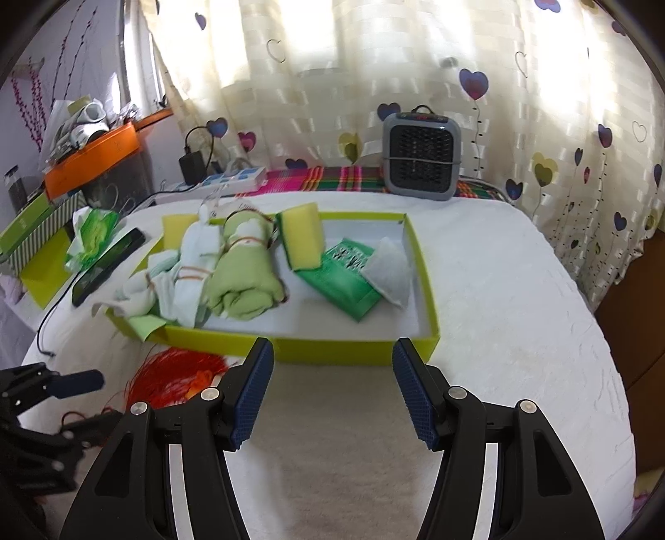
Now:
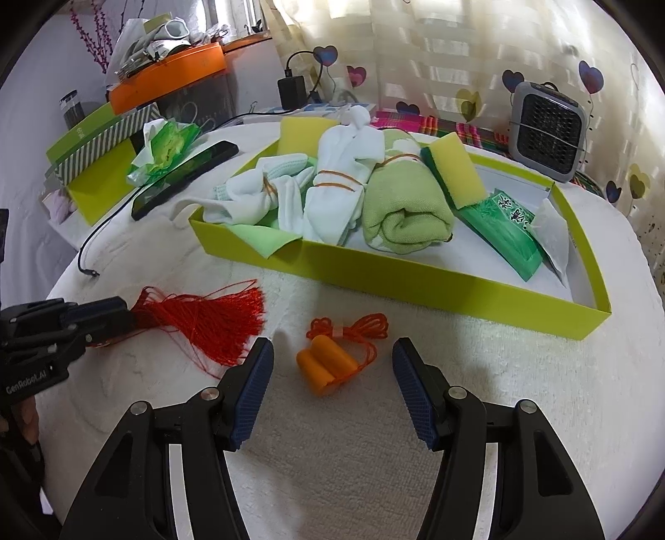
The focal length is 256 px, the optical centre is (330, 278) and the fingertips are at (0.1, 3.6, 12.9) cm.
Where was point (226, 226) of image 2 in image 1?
[125, 319]
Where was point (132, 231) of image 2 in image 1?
[74, 317]
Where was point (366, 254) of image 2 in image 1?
[203, 332]
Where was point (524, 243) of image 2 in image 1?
[355, 288]
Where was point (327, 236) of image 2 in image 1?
[187, 318]
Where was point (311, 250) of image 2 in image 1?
[172, 332]
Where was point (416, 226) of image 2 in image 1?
[242, 301]
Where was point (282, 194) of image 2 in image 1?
[160, 288]
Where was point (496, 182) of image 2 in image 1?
[347, 231]
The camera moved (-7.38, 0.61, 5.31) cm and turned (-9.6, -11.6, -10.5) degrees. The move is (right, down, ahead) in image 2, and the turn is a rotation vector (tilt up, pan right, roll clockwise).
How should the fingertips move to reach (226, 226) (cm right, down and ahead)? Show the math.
Match in image 1: (125, 319)
Lens distortion: too large to triangulate
Estimated depth ≈ 13.7 cm
Right of the camera ≈ -6.0 cm
Down from the camera ≈ -3.0 cm
From the fingertips = (right, down, depth) − fingertips = (-6.0, -3.0, 13.7) − (0.1, 3.6, 12.9) = (-6.1, -6.6, 0.8) cm
Is that point where the fingertips would close? no
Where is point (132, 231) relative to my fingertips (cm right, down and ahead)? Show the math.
Match in image 1: (74, 317)
Lens distortion: too large to triangulate
Estimated depth ≈ 22.8 cm
Right of the camera ≈ -23.0 cm
Down from the camera ≈ -5.5 cm
From the fingertips = (right, down, depth) − fingertips = (-23.0, -5.5, 22.8) − (0.1, 3.6, 12.9) = (-23.1, -9.1, 9.9) cm
Is that point where the fingertips would close? no
